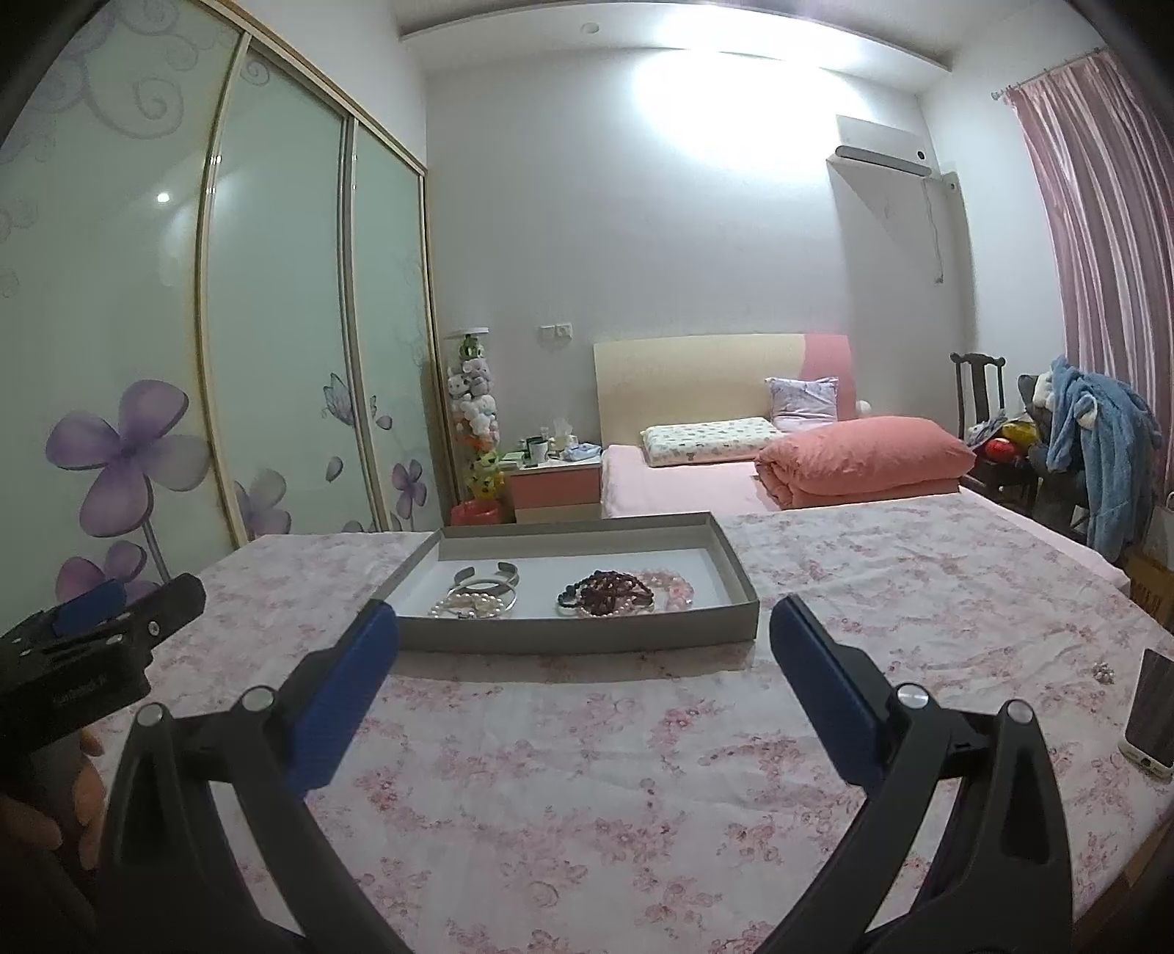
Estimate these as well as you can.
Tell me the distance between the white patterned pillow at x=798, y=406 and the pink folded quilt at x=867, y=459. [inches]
42.5 in
